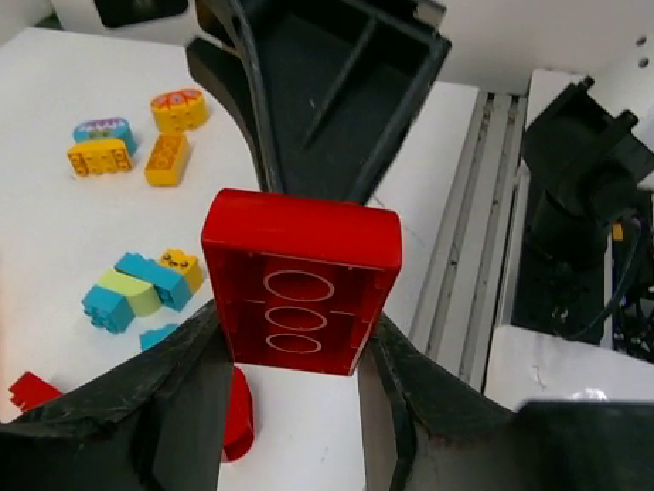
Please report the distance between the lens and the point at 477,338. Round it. About 47 centimetres.
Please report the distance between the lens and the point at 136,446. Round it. About 7 centimetres.
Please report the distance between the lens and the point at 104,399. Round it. About 8 centimetres.
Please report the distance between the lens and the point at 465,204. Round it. About 58 centimetres.
